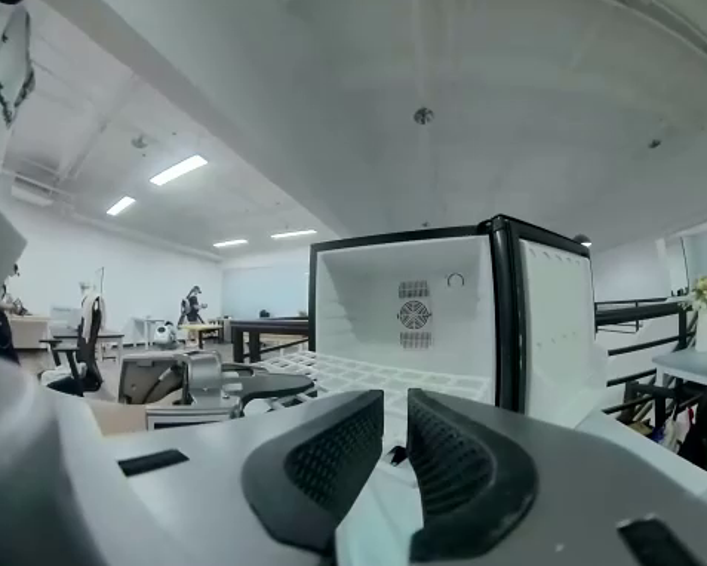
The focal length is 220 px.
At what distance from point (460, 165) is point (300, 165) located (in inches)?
93.13

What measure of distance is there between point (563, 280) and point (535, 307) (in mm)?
149

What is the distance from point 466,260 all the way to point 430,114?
6.787 feet

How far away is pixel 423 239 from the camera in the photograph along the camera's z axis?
16.05 inches

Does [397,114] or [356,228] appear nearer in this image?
[397,114]

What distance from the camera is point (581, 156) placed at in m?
2.019

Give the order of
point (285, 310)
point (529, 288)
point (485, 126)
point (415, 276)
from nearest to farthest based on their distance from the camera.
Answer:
1. point (529, 288)
2. point (415, 276)
3. point (485, 126)
4. point (285, 310)

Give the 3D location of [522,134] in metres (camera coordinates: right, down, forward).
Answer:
(2.135, -1.989, 2.079)

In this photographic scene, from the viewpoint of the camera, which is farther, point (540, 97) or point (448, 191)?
point (448, 191)

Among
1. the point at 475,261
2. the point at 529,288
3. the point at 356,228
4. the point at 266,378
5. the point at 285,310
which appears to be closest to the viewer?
the point at 266,378

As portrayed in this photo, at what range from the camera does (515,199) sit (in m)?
3.218

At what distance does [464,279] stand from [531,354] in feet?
0.959

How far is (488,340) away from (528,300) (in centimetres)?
10.1

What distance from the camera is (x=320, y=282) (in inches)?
20.03

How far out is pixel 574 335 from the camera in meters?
0.334

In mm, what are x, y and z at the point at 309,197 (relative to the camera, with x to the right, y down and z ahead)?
(-459, -846, 2176)

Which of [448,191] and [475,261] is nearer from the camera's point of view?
[475,261]

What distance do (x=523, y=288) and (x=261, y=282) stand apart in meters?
5.840

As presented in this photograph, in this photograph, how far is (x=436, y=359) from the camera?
0.555m

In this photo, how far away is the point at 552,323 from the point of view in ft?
1.028

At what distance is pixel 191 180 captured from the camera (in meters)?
3.097

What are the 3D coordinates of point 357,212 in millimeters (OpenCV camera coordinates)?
(48, -1012, 3146)

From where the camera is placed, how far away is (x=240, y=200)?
380.8 centimetres
